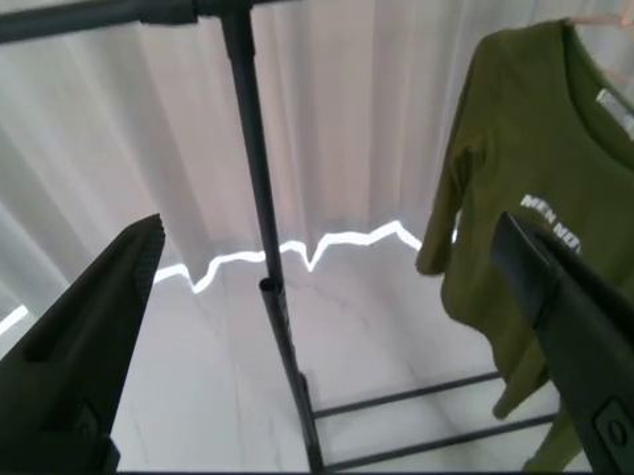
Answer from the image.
Tell me which of pixel 326,70 and pixel 505,306 is more distant from the lens. pixel 326,70
From pixel 251,284, how far is pixel 326,70, in meters? 0.74
Quick one: how much further out is pixel 40,276 than pixel 470,21, in meters? 0.24
distance pixel 505,306 and pixel 40,276
Report lengths in meters. 1.32
What's the distance to pixel 239,318 from the camera position, in meters? 1.39
